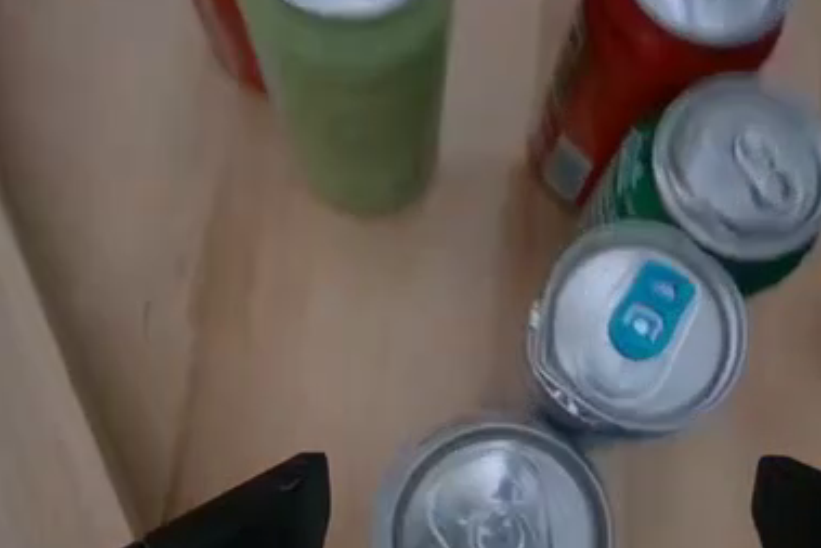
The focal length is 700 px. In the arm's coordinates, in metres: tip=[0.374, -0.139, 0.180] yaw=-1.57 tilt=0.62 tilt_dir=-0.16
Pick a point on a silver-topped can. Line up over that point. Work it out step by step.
Silver-topped can: at (497, 540)
Where the gripper would land: (498, 515)
Offset right in the picture ~ -0.001 m
Offset up in the picture ~ -0.006 m
Picture right, in the arm's axes = (cos(yaw), sin(yaw)) = (cos(-1.57), sin(-1.57)) = (0.001, -1.000)
Picture up, in the arm's axes = (-sin(yaw), cos(yaw)) = (1.000, 0.001)
Move = offset right * picture right + offset up * picture up = -0.001 * (0.001, -1.000) + (-0.006) * (1.000, 0.001) = (-0.006, 0.001) m
New position = tip + move = (0.374, -0.139) + (-0.006, 0.001) = (0.368, -0.138) m
Distance to move = sqrt((-0.006)**2 + 0.001**2) = 0.006 m
Lined up before the move (within 0.02 m)? 0.006 < 0.02, so yes
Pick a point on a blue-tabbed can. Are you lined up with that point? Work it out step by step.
Blue-tabbed can: at (640, 328)
Where the gripper would land: (498, 515)
Offset right in the picture ~ 0.032 m
Offset up in the picture ~ 0.044 m
Picture right, in the arm's axes = (cos(yaw), sin(yaw)) = (cos(-1.57), sin(-1.57)) = (0.001, -1.000)
Picture up, in the arm's axes = (-sin(yaw), cos(yaw)) = (1.000, 0.001)
Move = offset right * picture right + offset up * picture up = 0.032 * (0.001, -1.000) + 0.044 * (1.000, 0.001) = (0.044, -0.032) m
New position = tip + move = (0.374, -0.139) + (0.044, -0.032) = (0.418, -0.171) m
Distance to move = sqrt(0.044**2 + (-0.032)**2) = 0.054 m
Lined up (within 0.02 m)? 0.054 >= 0.02, so no
